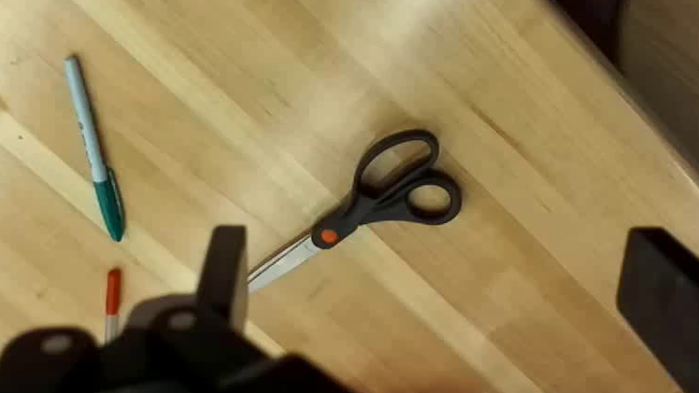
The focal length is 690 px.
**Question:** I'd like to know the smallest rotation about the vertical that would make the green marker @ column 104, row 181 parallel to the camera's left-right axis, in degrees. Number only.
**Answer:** 83

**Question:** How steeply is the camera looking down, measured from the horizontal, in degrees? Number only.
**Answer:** 59

